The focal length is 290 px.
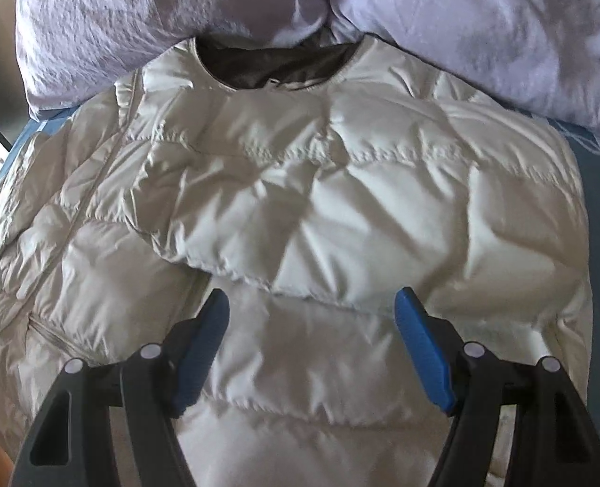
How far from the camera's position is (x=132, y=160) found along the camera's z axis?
0.752 ft

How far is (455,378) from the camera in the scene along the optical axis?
66 mm

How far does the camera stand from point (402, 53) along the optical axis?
23.5 cm

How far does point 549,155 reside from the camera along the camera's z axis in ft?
0.47

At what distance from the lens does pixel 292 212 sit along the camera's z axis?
0.17 meters

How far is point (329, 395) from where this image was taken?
0.408ft

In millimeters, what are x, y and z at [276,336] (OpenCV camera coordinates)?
(-12, 48, 143)

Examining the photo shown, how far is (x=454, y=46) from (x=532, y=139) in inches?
5.27

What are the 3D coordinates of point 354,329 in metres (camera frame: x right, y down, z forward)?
(0.028, 0.045, 0.143)

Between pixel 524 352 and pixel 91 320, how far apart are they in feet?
0.88

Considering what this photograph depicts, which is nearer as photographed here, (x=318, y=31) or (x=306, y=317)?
(x=306, y=317)

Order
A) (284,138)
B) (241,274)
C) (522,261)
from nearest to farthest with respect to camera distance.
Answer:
(522,261) → (241,274) → (284,138)

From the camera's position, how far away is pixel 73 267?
17.5 cm

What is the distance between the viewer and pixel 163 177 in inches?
7.21

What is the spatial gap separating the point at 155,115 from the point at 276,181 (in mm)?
175

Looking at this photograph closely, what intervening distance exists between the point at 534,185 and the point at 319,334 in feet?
0.53

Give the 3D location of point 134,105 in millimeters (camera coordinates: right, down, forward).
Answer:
(-195, -155, 267)

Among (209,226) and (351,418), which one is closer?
(351,418)

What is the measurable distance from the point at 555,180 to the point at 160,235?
0.888 ft

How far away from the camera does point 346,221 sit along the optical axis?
15.3 cm

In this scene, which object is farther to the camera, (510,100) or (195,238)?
(510,100)

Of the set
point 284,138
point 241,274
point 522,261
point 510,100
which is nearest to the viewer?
point 522,261

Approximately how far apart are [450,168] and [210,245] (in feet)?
0.49
